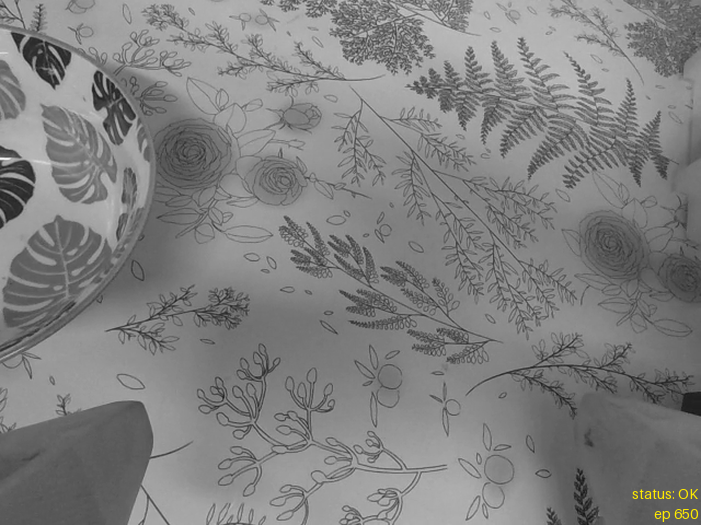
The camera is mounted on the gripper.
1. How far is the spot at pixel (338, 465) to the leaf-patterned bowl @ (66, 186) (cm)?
Just about 15.9 cm.
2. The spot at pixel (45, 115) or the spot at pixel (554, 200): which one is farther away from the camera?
That would be the spot at pixel (554, 200).
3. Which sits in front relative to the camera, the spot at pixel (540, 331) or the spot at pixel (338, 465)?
That would be the spot at pixel (338, 465).
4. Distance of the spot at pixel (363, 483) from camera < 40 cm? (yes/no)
yes
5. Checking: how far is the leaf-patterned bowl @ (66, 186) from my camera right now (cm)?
About 17.5 cm.
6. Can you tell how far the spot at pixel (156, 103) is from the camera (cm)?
It's roughly 20.8 cm from the lens.
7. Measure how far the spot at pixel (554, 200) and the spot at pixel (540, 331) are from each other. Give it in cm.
approx 7.3 cm
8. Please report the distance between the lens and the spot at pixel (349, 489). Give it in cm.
The depth is 16.3 cm.
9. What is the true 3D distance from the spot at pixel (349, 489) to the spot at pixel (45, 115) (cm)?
Close to 18.8 cm.
